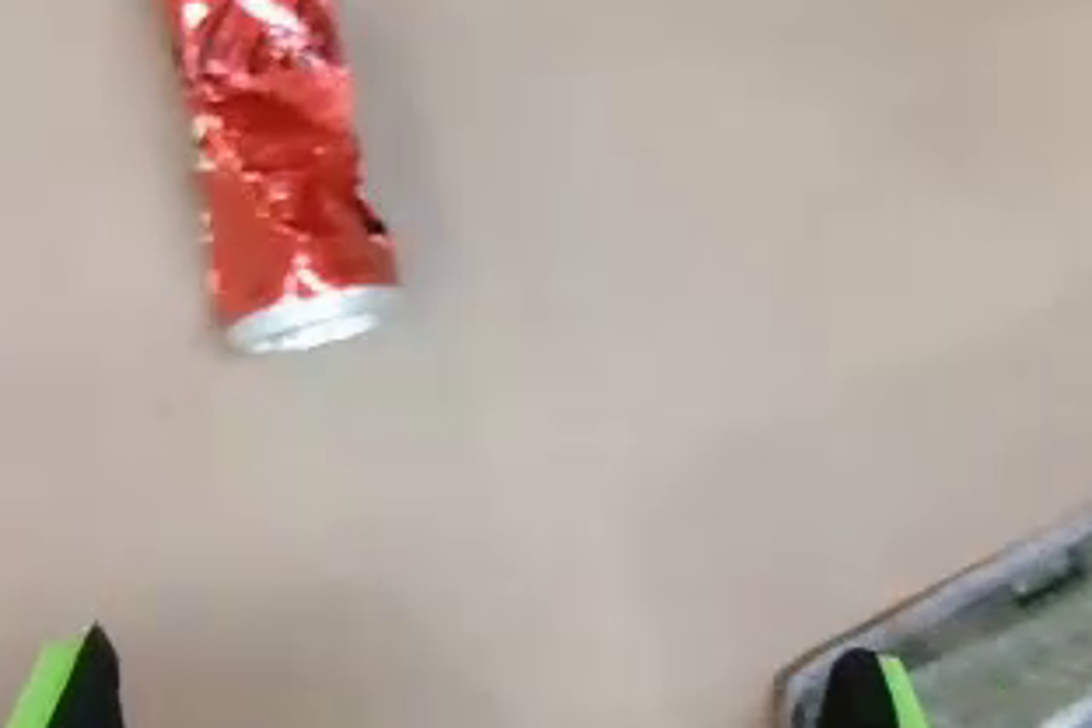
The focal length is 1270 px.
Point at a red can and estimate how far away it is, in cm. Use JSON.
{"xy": [299, 246], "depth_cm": 35.3}
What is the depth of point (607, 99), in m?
0.42
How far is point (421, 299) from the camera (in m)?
0.40
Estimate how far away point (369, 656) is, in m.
0.39
